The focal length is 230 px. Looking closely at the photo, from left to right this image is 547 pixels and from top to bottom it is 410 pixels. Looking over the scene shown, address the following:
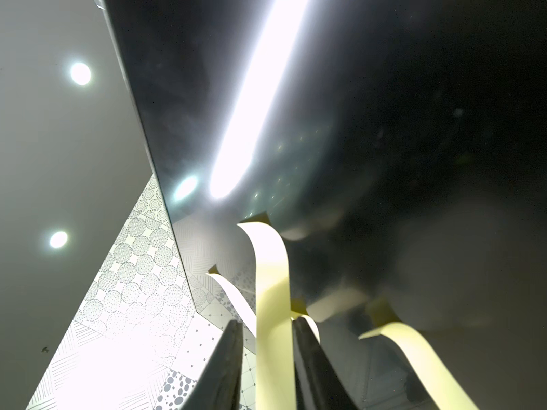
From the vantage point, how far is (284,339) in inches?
3.43

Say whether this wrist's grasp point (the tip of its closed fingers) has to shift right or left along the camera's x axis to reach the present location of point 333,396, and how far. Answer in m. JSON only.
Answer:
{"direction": "right", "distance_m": 0.019}

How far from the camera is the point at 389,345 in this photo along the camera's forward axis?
0.381 ft

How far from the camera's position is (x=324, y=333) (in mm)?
151

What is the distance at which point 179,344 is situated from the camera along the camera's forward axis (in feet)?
2.363

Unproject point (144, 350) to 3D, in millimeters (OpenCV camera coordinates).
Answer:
(-404, 423, 708)

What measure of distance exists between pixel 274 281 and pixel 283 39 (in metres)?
0.080

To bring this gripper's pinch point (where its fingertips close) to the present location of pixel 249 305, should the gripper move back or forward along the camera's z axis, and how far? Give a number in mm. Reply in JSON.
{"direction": "forward", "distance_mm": 87}

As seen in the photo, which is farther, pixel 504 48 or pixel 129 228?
pixel 129 228

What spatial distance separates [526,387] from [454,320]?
3.8 centimetres

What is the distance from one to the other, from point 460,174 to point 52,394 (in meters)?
1.073

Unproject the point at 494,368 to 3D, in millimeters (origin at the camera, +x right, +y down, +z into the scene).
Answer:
(80, 55, 88)

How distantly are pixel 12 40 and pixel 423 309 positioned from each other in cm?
179.1

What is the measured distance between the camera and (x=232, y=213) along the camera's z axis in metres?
0.105

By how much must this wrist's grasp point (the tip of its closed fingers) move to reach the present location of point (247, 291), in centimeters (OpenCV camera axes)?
(-1.7, 1.1, 7.6)

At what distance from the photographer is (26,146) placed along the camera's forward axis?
1.253 m

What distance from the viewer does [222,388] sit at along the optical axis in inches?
2.50

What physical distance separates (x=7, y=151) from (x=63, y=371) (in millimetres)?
1219

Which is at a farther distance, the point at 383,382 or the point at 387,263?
the point at 383,382

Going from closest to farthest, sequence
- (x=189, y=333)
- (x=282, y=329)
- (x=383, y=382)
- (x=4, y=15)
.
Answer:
(x=282, y=329)
(x=383, y=382)
(x=189, y=333)
(x=4, y=15)

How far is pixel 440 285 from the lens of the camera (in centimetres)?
7.2

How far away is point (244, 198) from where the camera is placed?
0.092 meters

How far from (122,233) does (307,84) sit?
0.908m

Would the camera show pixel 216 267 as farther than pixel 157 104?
Yes

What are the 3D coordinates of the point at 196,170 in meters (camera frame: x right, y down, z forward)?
(-0.032, -0.014, 0.094)

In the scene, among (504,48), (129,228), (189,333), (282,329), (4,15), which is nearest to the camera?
(504,48)

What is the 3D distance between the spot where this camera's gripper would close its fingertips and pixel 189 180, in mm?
69
